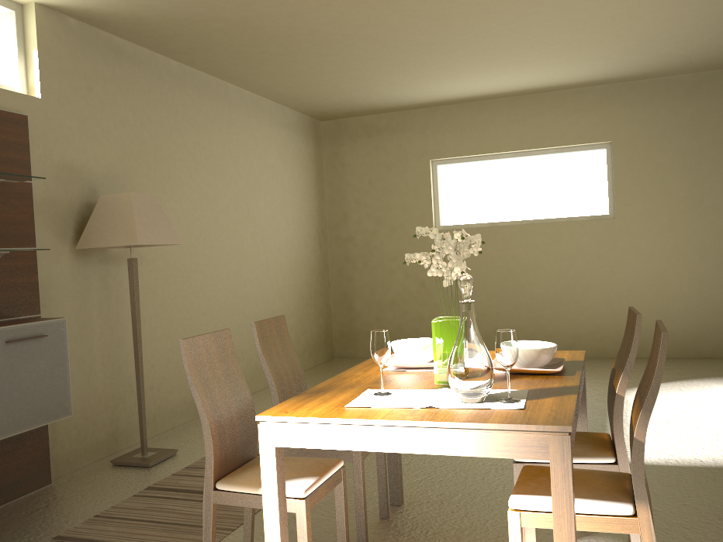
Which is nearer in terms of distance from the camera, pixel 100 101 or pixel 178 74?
pixel 100 101

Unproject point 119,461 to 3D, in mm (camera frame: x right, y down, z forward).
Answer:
(-1593, 1254, 4503)

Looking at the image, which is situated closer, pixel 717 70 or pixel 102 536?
pixel 102 536

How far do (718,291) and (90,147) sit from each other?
6230mm

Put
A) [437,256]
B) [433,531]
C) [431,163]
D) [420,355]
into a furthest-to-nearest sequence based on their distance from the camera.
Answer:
[431,163] → [433,531] → [420,355] → [437,256]

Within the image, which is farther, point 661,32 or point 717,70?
point 717,70

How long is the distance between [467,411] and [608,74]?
587 centimetres

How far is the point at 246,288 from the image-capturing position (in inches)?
262

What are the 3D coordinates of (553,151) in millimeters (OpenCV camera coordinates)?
(2174, -1353, 7818)

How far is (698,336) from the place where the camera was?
7315mm

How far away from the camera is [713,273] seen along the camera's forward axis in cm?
724

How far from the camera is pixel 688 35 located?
5846 mm

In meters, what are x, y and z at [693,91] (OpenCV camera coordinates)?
(3.47, -1.88, 7.24)

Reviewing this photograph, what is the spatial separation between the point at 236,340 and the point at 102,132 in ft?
7.82

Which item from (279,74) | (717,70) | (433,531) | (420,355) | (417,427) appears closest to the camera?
(417,427)

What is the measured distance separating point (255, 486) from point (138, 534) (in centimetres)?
116

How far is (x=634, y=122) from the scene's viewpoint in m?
7.44

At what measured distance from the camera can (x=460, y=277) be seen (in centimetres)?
228

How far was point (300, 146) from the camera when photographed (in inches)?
315

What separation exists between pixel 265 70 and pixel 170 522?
4074 millimetres

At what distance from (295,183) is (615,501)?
611cm

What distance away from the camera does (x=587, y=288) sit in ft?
25.2

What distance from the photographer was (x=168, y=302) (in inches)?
215
